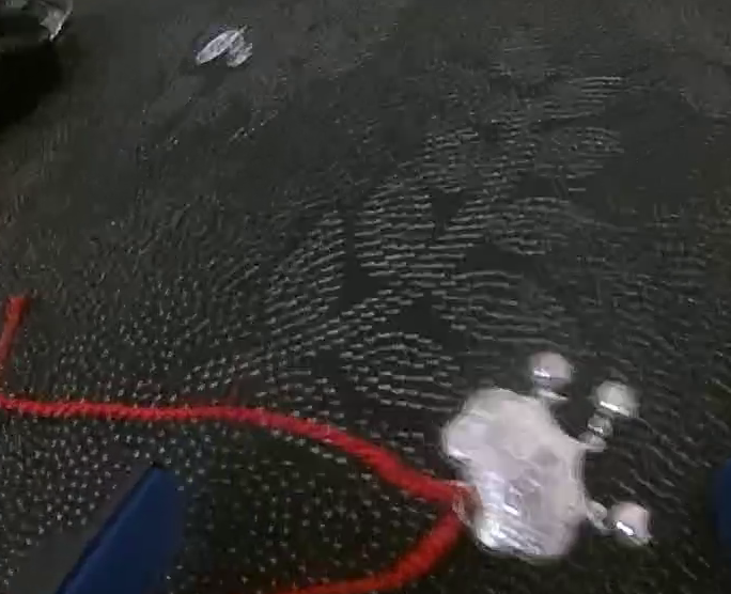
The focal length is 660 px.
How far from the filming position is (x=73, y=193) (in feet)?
0.586

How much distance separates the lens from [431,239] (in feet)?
0.481

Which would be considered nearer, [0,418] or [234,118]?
[0,418]

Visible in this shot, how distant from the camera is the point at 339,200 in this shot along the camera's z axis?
0.158 metres

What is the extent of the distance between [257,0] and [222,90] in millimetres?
54

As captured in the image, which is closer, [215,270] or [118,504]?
[118,504]

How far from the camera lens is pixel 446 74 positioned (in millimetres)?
180

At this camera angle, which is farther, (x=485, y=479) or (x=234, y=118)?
(x=234, y=118)

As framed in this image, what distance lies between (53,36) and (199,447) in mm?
163

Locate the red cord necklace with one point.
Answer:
[373, 455]

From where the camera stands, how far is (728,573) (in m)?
0.094

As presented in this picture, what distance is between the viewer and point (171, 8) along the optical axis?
9.16 inches

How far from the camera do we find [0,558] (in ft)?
0.392

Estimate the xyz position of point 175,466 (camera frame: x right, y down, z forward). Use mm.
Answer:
(-39, 34, 126)

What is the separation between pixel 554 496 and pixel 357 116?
11.4cm

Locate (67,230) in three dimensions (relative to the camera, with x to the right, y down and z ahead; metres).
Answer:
(-0.084, -0.018, 0.170)

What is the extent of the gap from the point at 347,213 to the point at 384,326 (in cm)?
3.3

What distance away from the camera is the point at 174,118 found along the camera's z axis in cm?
18.9
